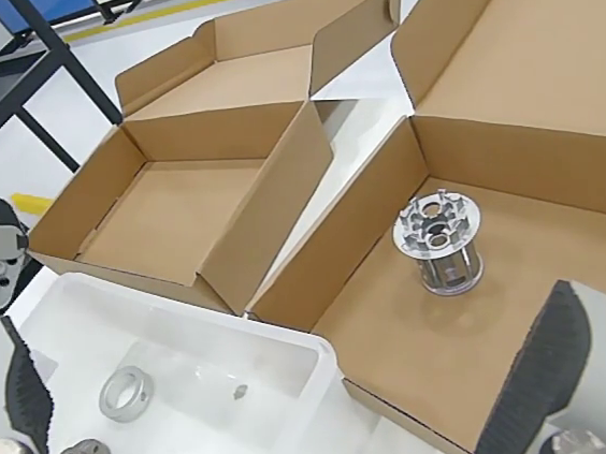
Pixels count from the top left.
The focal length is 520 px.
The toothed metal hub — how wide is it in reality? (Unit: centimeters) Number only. 4.9
